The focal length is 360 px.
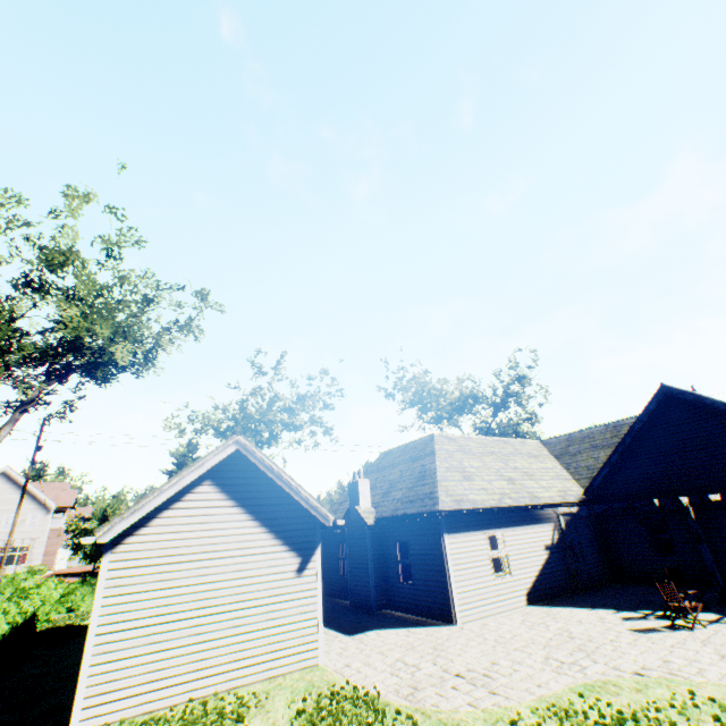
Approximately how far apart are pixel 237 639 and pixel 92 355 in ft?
75.4

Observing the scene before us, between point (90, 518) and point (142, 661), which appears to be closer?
point (142, 661)

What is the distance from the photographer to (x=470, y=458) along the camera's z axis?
18797 mm

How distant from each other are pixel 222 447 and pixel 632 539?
18.2m

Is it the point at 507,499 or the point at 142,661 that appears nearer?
the point at 142,661

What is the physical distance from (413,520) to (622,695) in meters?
8.24

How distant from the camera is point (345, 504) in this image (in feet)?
67.6

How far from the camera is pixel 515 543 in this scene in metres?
14.4

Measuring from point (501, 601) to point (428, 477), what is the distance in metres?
5.13

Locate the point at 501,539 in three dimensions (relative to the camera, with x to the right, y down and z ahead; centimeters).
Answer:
(547, 694, 1428)

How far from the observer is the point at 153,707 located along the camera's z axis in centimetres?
748

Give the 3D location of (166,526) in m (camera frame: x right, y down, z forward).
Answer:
(-4.76, 3.97, 8.78)

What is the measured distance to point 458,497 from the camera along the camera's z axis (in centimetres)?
1419

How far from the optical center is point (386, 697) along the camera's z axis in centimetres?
721

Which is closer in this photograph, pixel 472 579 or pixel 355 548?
pixel 472 579

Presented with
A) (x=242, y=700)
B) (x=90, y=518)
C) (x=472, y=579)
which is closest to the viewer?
(x=242, y=700)

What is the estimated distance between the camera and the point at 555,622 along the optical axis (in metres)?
11.2

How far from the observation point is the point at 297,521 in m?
10.4

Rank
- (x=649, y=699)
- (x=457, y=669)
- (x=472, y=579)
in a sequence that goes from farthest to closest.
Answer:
(x=472, y=579) > (x=457, y=669) > (x=649, y=699)

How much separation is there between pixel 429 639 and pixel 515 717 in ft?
16.3

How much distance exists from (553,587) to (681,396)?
961 cm

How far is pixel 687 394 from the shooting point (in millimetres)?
15125

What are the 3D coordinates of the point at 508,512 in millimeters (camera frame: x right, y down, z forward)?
(5995, 6135, 14930)
